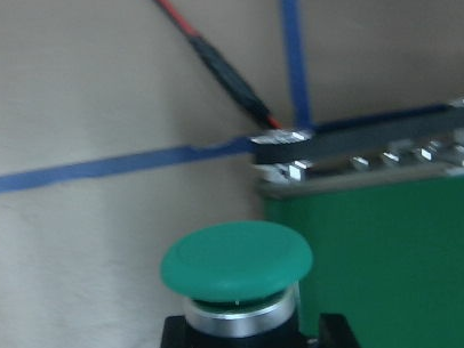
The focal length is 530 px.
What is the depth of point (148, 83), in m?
0.287
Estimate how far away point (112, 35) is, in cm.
28.3
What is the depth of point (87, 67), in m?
0.284
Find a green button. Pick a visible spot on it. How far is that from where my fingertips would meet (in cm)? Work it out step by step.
Where the fingertips would meet: pixel (253, 347), depth ≈ 16.0 cm
Green button: pixel (238, 260), depth ≈ 13.4 cm
Ahead = object depth − fingertip depth = 13.4 − 16.0 = -2.6 cm
Right of the fingertips ≈ -0.6 cm
Down from the fingertips ≈ -3.1 cm
Distance = √(ahead² + right² + down²) = √((-2.6)² + (-0.6)² + (-3.1)²) = 4.1 cm
